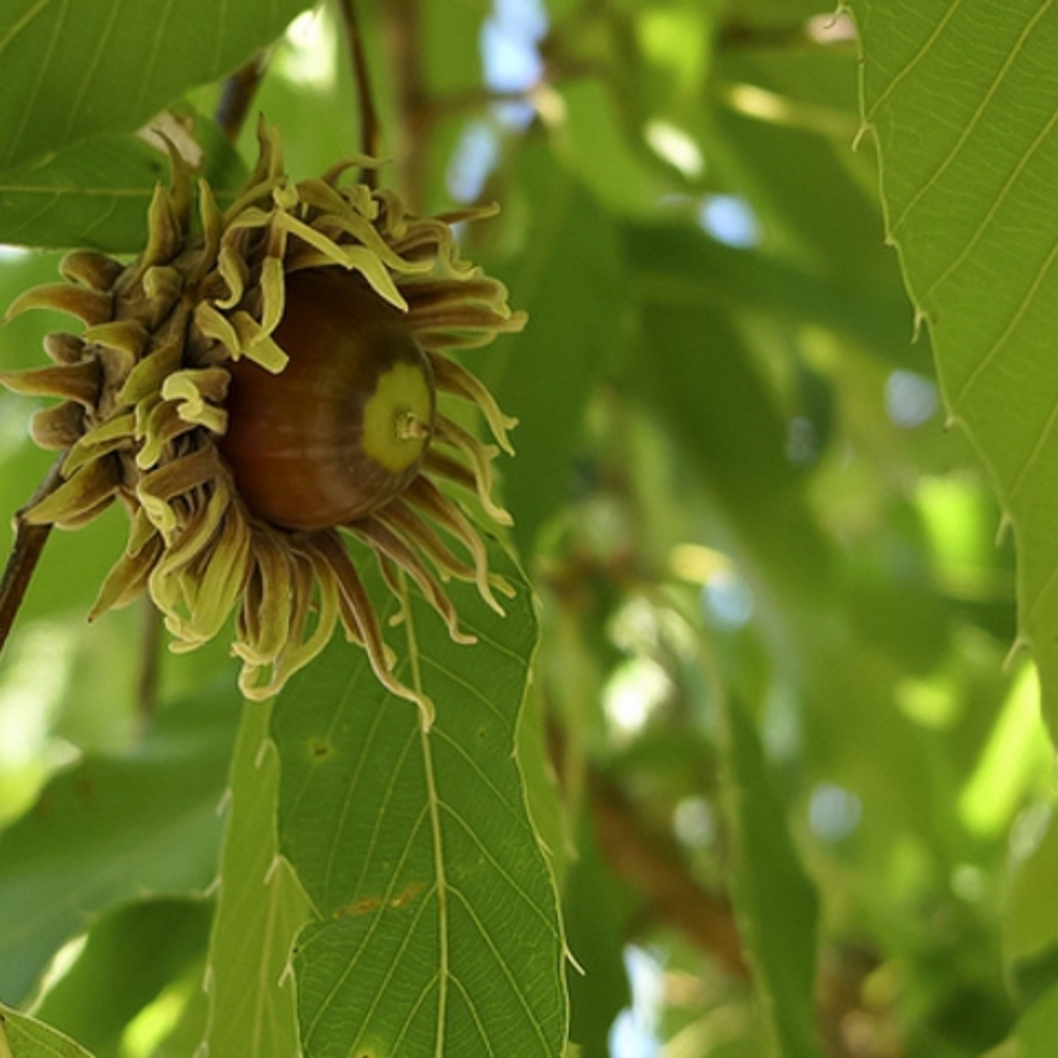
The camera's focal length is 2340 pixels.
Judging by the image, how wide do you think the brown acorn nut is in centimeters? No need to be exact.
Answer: 2
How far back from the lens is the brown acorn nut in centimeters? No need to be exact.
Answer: 17
